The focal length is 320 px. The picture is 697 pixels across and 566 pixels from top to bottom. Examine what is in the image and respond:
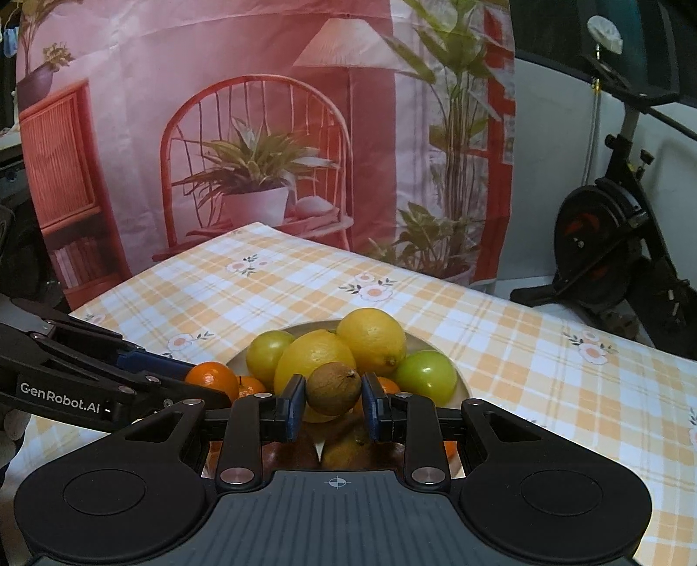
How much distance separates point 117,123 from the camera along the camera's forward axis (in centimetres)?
46.6

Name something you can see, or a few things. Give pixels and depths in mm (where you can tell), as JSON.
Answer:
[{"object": "brown kiwi", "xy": [333, 389], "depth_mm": 134}, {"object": "plate", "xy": [462, 379]}]

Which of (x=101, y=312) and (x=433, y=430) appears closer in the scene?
(x=433, y=430)

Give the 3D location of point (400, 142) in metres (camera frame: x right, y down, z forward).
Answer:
(0.154, -0.374, 0.672)

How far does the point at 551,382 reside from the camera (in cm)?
23.9

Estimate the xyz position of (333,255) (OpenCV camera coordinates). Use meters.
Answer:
(0.000, -0.074, 0.485)

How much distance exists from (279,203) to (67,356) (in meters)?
0.61

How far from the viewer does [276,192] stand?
653 millimetres

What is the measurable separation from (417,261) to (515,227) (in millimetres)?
711

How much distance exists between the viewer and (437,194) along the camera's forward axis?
765mm

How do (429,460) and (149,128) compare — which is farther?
(149,128)

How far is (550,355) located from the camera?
0.27 metres

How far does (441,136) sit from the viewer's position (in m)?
0.68

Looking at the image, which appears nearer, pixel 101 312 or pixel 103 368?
pixel 103 368

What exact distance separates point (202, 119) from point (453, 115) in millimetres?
576

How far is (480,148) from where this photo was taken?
0.72 m

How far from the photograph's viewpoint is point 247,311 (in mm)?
366

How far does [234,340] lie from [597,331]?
419 millimetres
